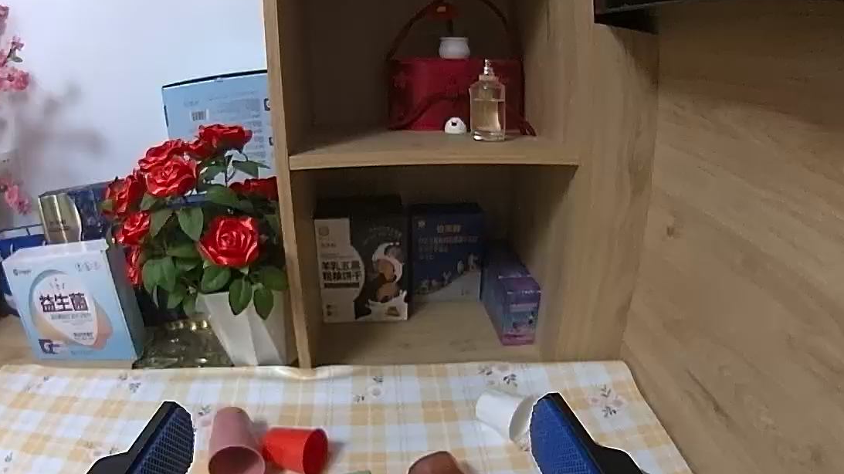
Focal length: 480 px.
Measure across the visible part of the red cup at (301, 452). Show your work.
Physical size ~ 8.7 cm
Endpoints: (261, 451), (329, 453)
Size in pixels = sqrt((329 - 261)**2 + (453 - 451)**2) = 68 px
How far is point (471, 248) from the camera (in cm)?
97.8
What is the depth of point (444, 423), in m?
0.655
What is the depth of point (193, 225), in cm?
59.2
